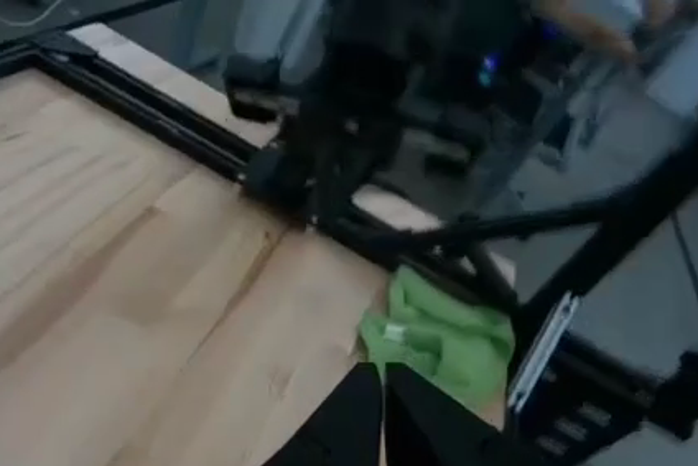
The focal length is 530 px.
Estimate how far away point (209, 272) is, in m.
0.584
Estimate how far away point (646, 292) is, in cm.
260.9
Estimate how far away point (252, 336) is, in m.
0.553
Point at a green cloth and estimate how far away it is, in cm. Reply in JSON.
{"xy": [448, 336], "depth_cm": 62.2}
